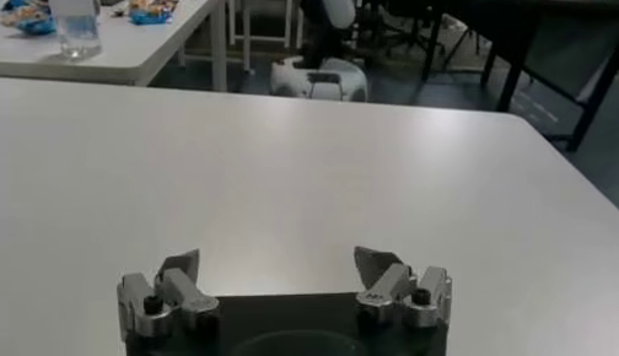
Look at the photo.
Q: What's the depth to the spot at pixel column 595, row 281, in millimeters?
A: Approx. 339 millimeters
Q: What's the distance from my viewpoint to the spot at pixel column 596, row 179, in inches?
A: Approx. 84.7 inches
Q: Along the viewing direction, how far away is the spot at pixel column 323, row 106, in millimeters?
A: Approx. 594 millimeters
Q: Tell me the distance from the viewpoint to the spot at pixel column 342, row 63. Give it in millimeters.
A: Approx. 2503 millimeters
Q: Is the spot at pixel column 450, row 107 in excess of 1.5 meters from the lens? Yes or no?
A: Yes
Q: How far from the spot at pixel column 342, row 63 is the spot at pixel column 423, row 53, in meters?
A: Approx. 1.685 meters
